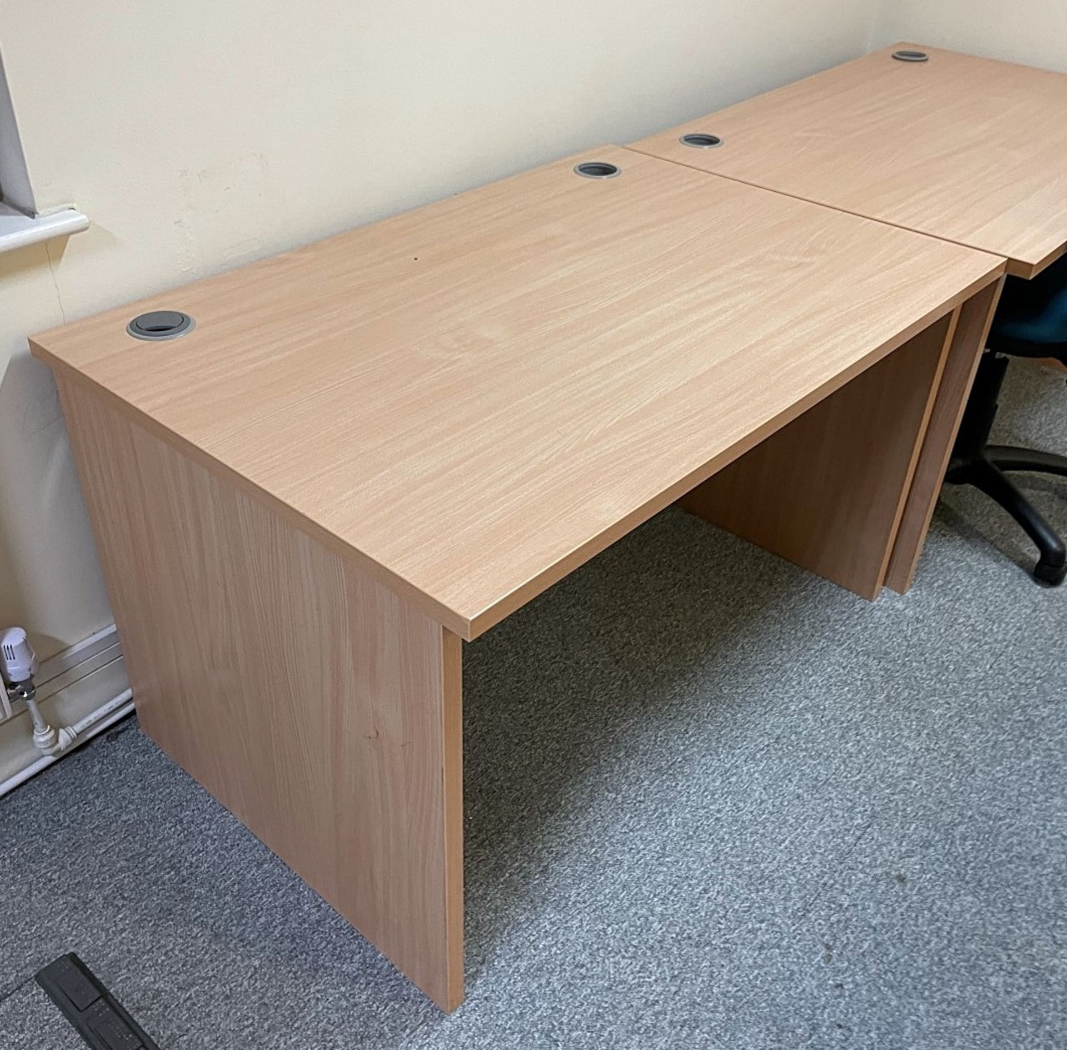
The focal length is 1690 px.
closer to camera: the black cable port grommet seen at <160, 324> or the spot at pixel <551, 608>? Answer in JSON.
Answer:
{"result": "black cable port grommet seen at <160, 324>"}
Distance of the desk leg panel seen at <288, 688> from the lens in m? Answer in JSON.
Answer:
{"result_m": 2.24}
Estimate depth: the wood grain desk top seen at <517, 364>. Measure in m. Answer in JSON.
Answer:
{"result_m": 2.23}
